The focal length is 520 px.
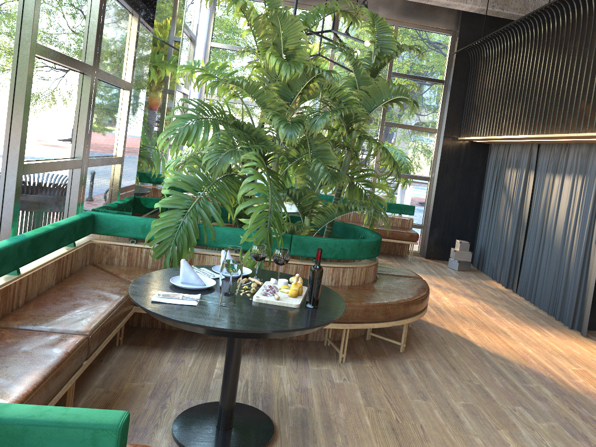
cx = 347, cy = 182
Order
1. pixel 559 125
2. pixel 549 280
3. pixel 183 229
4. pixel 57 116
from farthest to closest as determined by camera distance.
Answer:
pixel 549 280, pixel 559 125, pixel 183 229, pixel 57 116

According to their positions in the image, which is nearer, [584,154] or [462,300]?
[584,154]

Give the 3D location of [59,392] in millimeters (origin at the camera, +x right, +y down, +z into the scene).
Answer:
(-1275, 932, 2289)

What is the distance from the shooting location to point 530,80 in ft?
20.8

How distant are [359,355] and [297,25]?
110 inches

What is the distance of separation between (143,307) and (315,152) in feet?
8.28

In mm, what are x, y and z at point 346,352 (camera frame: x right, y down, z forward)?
(-3, 1335, 4052)

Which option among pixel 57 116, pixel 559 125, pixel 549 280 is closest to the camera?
pixel 57 116

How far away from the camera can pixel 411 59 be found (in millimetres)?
8518

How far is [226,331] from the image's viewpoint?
2159mm

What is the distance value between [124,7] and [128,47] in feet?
0.98

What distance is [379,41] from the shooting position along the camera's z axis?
4876mm

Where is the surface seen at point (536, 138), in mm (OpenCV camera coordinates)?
(2215, -515, 6056)

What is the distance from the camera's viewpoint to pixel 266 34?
182 inches

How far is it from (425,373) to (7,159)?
3.10m

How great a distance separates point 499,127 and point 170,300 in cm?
565

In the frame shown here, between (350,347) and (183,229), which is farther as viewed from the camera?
(350,347)

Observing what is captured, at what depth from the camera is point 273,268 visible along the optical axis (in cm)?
409

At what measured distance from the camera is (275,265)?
4088 millimetres

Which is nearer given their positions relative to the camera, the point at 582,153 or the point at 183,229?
the point at 183,229

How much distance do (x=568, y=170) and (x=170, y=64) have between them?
451 centimetres

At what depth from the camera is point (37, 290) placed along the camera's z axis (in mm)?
3071

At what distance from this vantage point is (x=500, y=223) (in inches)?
301
